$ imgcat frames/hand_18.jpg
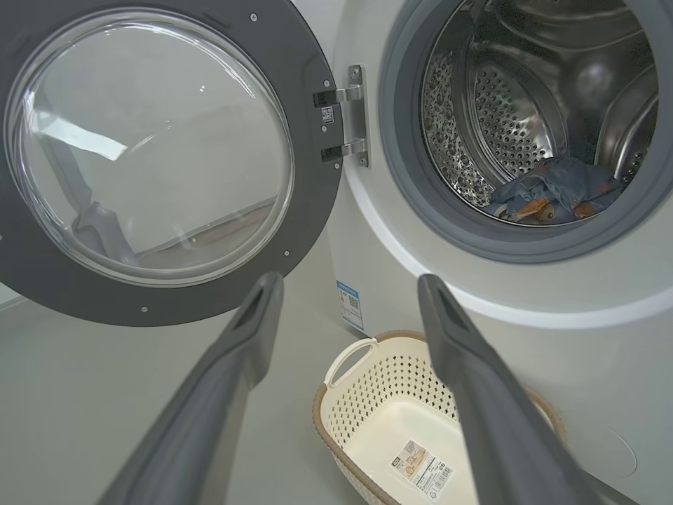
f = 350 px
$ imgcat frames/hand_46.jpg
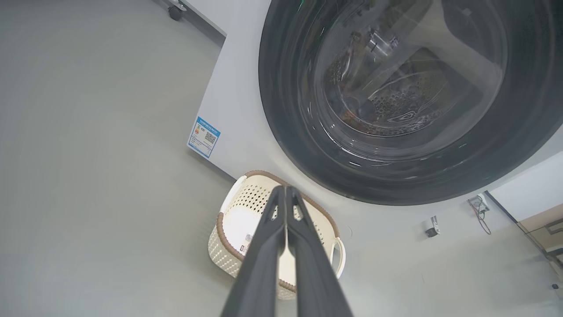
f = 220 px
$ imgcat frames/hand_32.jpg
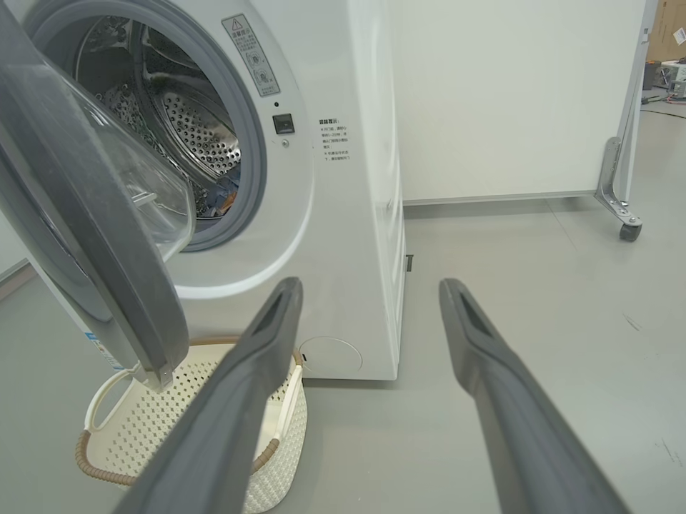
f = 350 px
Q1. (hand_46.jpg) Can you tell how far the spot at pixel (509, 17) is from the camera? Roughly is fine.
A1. 245 mm

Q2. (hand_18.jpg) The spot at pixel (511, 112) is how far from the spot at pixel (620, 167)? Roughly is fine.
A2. 209 mm

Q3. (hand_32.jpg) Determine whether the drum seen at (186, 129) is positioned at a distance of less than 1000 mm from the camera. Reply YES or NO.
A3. YES

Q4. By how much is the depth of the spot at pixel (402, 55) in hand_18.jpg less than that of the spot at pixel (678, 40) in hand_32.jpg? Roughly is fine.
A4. 1628 mm

